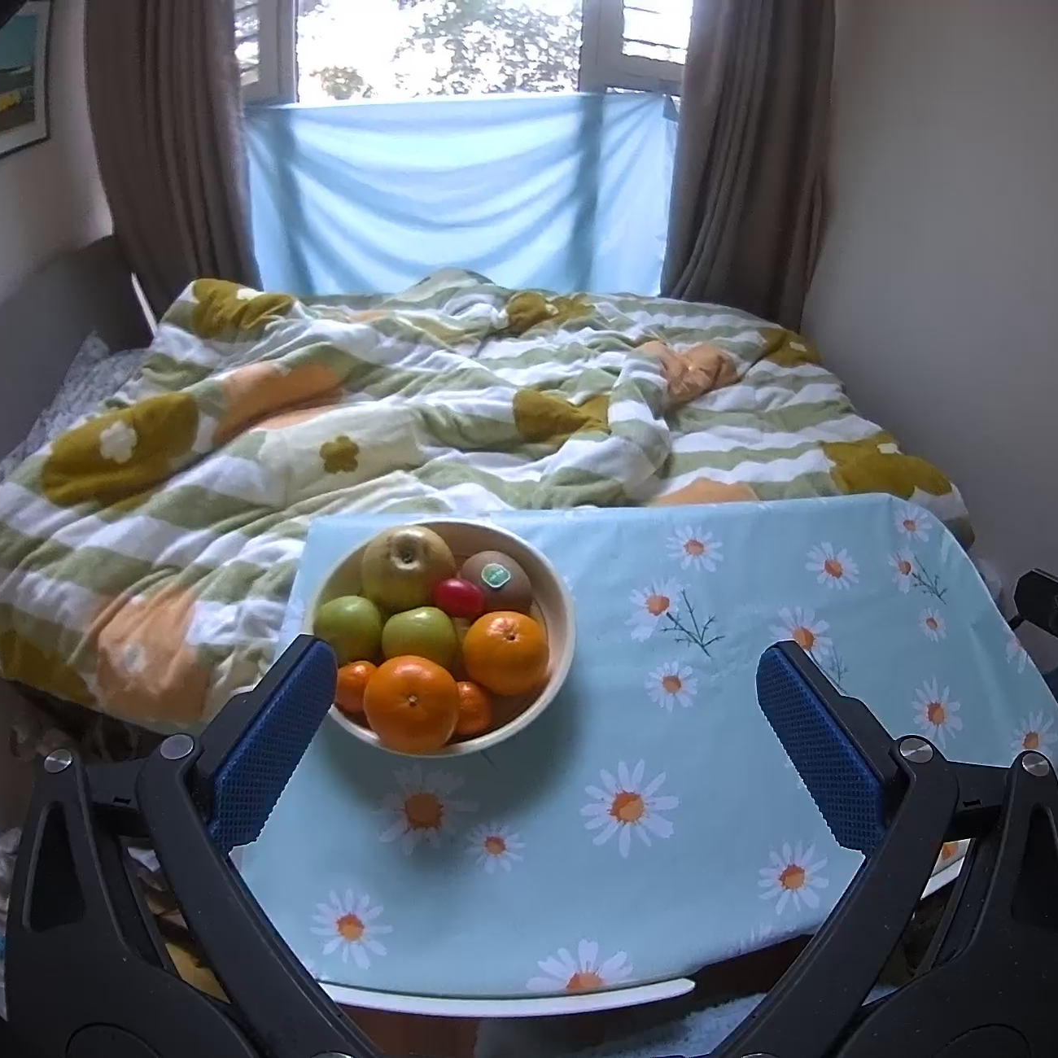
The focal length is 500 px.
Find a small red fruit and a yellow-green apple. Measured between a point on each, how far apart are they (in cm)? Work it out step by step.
Small red fruit: pixel (457, 596), depth ≈ 34.1 cm
Yellow-green apple: pixel (407, 561), depth ≈ 34.7 cm
Gap across the image ≈ 4.4 cm
Depth gap = 34.7 - 34.1 = 0.6 cm
Total distance = √(gap across the image² + depth gap²) = √(4.4² + 0.6²) = 4.4 cm
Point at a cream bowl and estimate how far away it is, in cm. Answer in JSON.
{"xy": [561, 651], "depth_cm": 33.3}
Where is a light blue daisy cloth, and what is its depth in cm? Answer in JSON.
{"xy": [715, 814], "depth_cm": 27.4}
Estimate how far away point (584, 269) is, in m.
1.509
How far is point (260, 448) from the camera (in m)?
0.727
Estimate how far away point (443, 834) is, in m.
0.262
